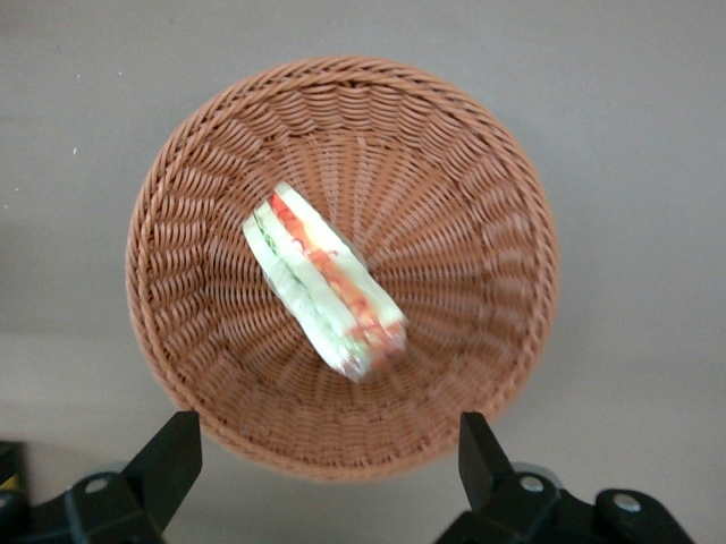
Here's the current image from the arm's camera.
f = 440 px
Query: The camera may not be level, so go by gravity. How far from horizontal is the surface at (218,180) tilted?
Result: 60 deg.
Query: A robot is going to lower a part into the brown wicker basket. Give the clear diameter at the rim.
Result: 0.272 m.
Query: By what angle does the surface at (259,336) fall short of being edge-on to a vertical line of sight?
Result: 82 deg.
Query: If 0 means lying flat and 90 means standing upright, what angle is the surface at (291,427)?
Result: 61 deg.
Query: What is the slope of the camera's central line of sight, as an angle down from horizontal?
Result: 81 deg.
